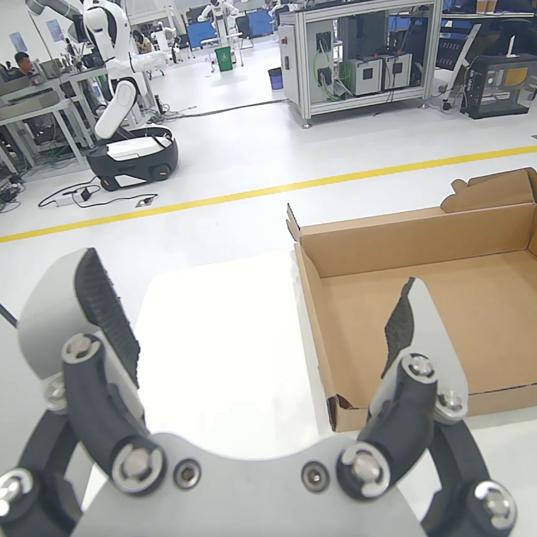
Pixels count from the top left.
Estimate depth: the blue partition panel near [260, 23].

Approximately 220.4in.

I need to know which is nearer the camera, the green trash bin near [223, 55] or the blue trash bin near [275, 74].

The blue trash bin.

